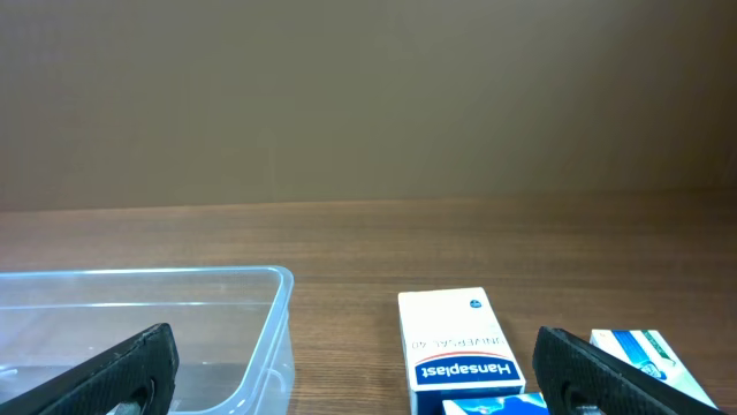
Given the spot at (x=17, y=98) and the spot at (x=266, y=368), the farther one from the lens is the spot at (x=17, y=98).
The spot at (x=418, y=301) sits 0.34 m from the camera.
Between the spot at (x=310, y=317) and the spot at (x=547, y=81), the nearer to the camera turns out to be the spot at (x=310, y=317).
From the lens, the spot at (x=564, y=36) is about 0.51 m away.
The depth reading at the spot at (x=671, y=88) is 0.54 m.
